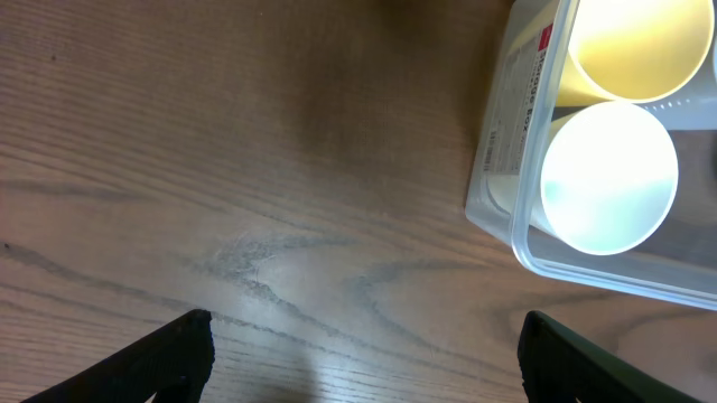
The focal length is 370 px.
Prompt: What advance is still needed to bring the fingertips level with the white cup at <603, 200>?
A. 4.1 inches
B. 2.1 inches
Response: A. 4.1 inches

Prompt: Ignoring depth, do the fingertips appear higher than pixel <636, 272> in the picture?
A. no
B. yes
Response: A. no

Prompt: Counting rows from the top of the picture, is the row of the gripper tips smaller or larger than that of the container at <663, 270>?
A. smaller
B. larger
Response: B. larger

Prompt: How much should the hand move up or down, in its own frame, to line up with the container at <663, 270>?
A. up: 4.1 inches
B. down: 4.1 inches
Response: B. down: 4.1 inches

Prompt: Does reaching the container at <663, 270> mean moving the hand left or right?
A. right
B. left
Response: A. right

